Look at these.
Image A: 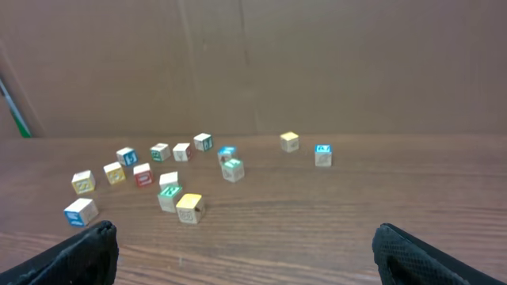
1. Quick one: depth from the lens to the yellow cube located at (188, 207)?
37.0 cm.
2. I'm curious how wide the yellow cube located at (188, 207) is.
3.8 cm.
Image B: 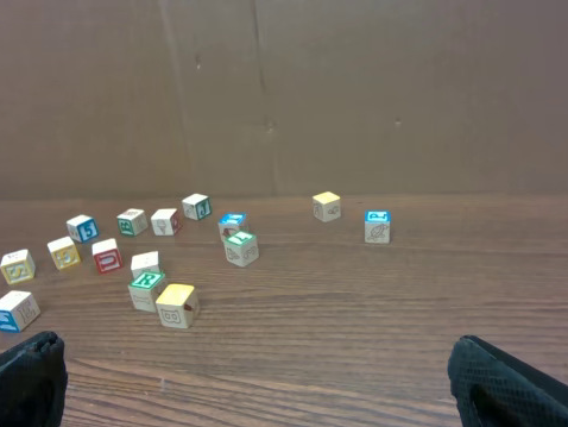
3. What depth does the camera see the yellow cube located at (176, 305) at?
37.0 cm.
